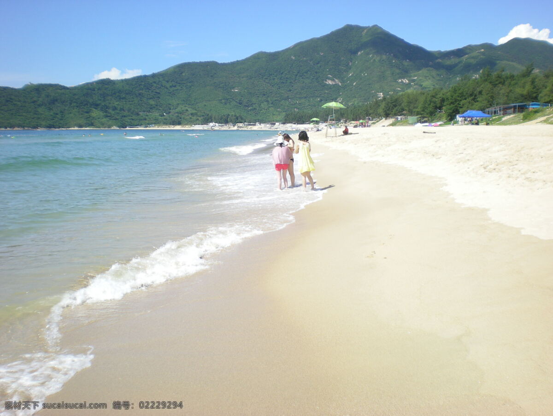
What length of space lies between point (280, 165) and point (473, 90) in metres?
59.5

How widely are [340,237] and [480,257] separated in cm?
194

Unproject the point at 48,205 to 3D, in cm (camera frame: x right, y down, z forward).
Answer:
(-581, -8, 901)

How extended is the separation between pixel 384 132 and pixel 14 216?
3072 cm

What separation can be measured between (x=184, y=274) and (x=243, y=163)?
53.4ft

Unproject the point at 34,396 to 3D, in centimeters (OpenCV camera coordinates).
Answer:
(-162, 126, 236)

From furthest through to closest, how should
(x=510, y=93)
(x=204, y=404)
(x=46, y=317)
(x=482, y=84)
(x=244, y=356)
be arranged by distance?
(x=482, y=84) → (x=510, y=93) → (x=46, y=317) → (x=244, y=356) → (x=204, y=404)

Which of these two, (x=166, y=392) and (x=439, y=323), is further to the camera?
(x=439, y=323)

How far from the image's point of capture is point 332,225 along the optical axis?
6.22 m

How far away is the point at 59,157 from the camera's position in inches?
960

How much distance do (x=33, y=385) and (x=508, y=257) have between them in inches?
179

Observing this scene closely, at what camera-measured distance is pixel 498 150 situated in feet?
35.1

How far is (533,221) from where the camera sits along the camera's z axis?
4918 millimetres

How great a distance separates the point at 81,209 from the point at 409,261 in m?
7.58

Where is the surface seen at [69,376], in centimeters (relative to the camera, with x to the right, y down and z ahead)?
(-148, 121, 254)

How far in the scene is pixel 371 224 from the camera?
5.90 m

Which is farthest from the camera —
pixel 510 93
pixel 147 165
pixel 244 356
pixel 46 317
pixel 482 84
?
pixel 482 84

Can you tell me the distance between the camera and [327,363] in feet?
8.25

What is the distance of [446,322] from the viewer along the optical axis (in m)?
2.89

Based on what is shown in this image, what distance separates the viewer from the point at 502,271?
3617mm

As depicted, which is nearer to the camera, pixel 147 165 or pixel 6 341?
pixel 6 341

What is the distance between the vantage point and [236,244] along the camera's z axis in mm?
5500

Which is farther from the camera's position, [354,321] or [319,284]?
[319,284]
